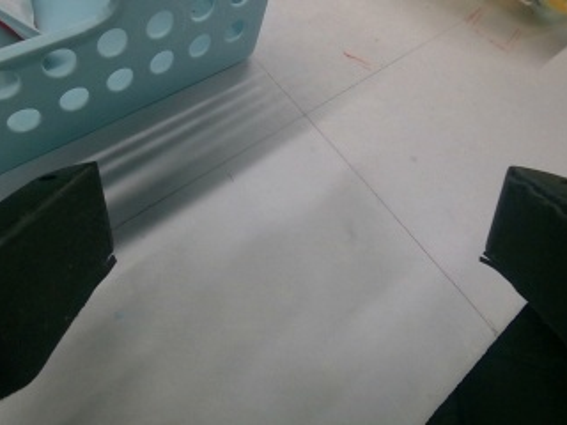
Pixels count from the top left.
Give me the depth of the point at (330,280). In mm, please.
132 mm.
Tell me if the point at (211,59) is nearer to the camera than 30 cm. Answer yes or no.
Yes.
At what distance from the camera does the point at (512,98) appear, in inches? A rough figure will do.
7 in.
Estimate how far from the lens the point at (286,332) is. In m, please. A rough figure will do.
0.12 m.
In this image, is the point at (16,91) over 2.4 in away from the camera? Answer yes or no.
Yes.
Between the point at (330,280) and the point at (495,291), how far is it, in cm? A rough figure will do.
6 cm.
